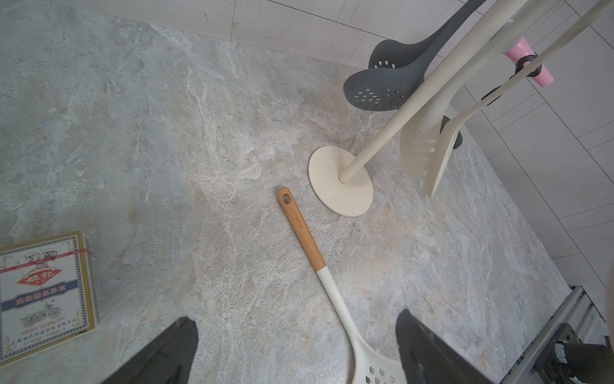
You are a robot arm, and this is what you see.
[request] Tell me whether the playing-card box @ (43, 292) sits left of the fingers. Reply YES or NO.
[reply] YES.
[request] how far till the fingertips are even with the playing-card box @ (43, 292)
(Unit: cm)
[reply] Roughly 6.7 centimetres.
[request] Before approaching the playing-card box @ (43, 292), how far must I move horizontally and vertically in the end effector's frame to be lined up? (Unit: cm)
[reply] Left 21.6 centimetres, then down 5.8 centimetres.
